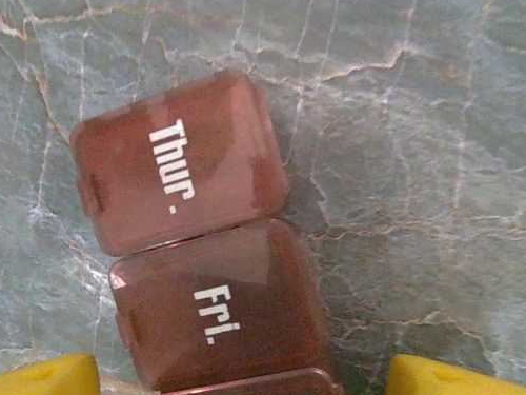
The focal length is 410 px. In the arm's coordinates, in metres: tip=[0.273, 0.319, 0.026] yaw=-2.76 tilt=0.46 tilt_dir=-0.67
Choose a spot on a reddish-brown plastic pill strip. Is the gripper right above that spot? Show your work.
Reddish-brown plastic pill strip: pixel (206, 308)
Spot straight below the gripper: (243, 374)
Offset right in the picture ≈ -0.004 m
Offset up in the picture ≈ 0.019 m
Picture right, in the arm's axes = (cos(yaw), sin(yaw)) = (cos(-2.76), sin(-2.76)) = (-0.928, -0.372)
Picture up, in the arm's axes = (-sin(yaw), cos(yaw)) = (0.372, -0.928)
Move = offset right × picture right + offset up × picture up = -0.004 × (-0.928, -0.372) + 0.019 × (0.372, -0.928) = (0.011, -0.016) m
Goal = tip + move = (0.273, 0.319) + (0.011, -0.016) = (0.284, 0.303) m
Length of the move = √(0.011² + (-0.016)²) = 0.019 m
Lined up (within 0.02 m)? 0.019 < 0.02, so yes
